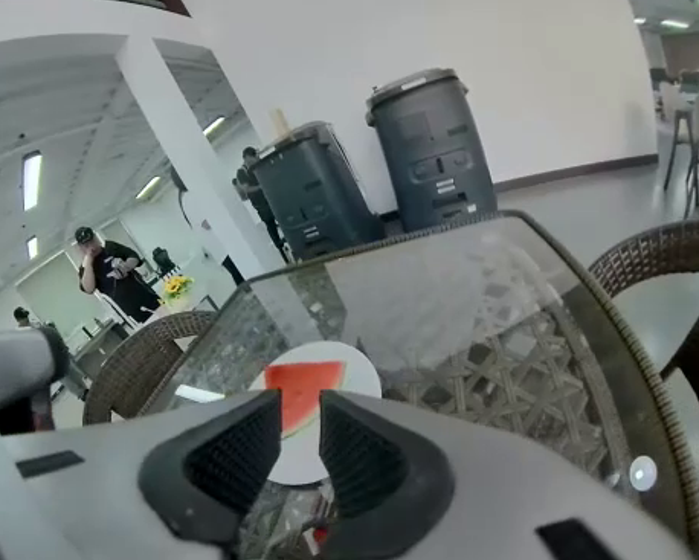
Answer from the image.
Measure the straight-line distance from pixel (345, 183) to pixel (246, 353). [feet]

4.3

Depth reading at pixel (246, 353) in feet?

1.0

what is distance of pixel (345, 183) to the camera
[feet]

4.6

Okay, pixel (473, 411) versus pixel (347, 78): which one's closer to the camera?

pixel (473, 411)

At what distance from the camera does pixel (170, 208) appear in feet?

13.6

distance camera pixel (190, 70)
[feet]

5.4

Checking: how far is pixel (324, 133) from my camera right now in feet?

4.1

